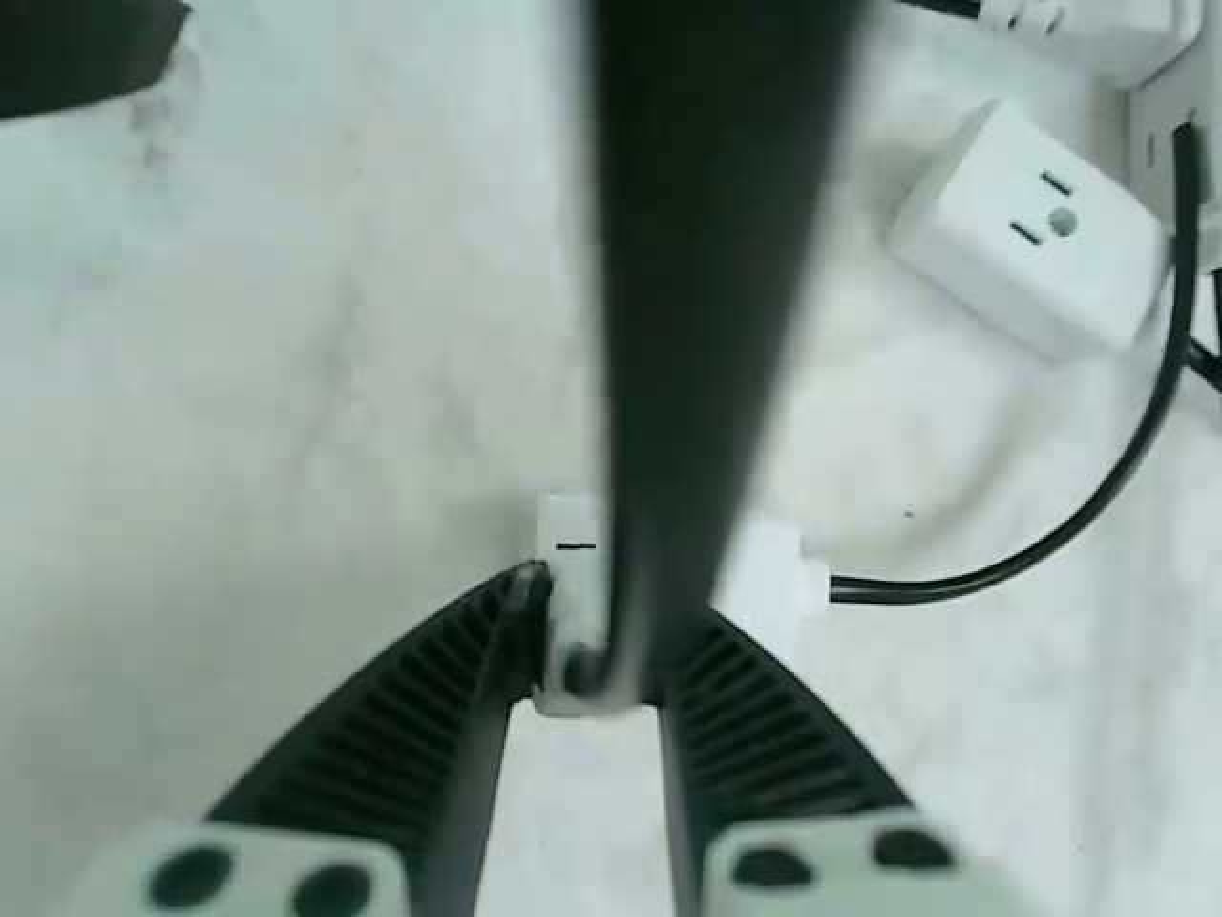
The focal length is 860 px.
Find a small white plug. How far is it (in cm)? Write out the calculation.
Pixel: (1016, 224)
Endpoints: (933, 167), (1144, 315)
Size in pixels = sqrt((1144 - 933)^2 + (315 - 167)^2) = 258 px
Actual size ≈ 4.8 cm
Depth = focal length * actual size / size in pixels = 860 * 4.8 / 258 = 16.0 cm
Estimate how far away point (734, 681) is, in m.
0.100
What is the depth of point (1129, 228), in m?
0.163
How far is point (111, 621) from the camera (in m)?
0.159
